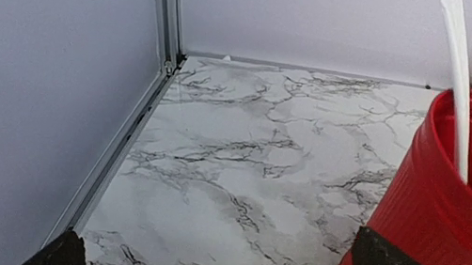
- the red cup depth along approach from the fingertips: 6 millimeters
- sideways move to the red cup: Right 92 millimeters
